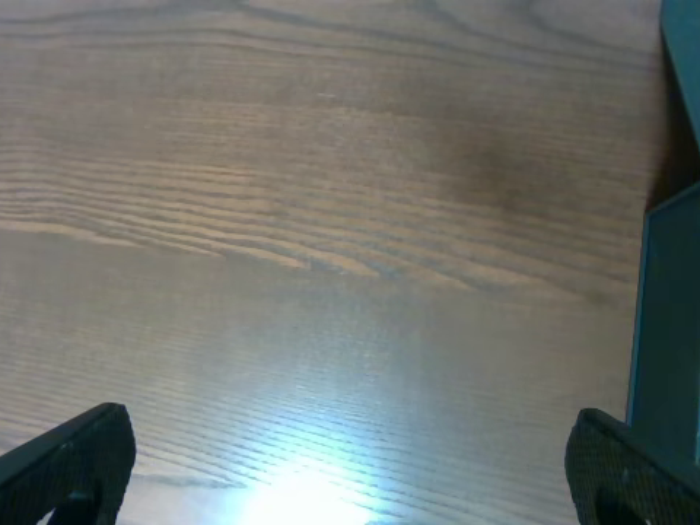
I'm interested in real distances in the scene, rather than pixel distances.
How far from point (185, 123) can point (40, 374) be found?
0.857 ft

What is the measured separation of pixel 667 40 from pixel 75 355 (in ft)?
1.847

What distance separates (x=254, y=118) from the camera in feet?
1.404

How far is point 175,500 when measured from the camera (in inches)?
15.11

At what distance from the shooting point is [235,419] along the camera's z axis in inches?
15.27

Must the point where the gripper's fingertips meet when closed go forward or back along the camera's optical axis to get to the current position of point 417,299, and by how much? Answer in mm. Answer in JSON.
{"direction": "forward", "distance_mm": 288}

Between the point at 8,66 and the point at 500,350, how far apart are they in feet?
1.800

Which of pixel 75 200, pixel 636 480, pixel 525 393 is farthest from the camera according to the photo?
pixel 75 200

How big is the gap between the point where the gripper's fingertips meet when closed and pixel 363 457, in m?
0.299

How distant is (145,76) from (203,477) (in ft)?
1.209

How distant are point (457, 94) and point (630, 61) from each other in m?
0.143

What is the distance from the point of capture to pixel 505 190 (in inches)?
15.24

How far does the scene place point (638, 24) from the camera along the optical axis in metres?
0.394

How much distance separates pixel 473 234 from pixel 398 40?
187 mm

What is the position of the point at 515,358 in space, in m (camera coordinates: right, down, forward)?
(0.128, 0.074, 0.366)

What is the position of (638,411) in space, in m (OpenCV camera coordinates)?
(0.206, 0.107, 0.338)

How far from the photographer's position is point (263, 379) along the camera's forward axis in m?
0.390

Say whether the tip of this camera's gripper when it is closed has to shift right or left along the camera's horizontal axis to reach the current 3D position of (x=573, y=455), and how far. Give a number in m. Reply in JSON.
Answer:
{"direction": "right", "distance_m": 0.046}

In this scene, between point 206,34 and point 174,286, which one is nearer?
point 174,286

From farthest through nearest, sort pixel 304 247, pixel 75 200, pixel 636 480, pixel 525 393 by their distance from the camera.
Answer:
pixel 75 200 → pixel 304 247 → pixel 525 393 → pixel 636 480

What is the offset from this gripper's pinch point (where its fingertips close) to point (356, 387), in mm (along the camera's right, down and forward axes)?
(7, 66, 284)

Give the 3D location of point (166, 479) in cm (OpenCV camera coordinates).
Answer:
(-15.1, 17.9, 38.8)

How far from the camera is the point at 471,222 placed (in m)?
0.387

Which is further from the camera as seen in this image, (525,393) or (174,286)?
(174,286)

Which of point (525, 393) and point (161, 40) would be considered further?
point (161, 40)

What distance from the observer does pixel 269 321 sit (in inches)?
15.62

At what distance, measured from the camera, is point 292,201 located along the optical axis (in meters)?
0.410
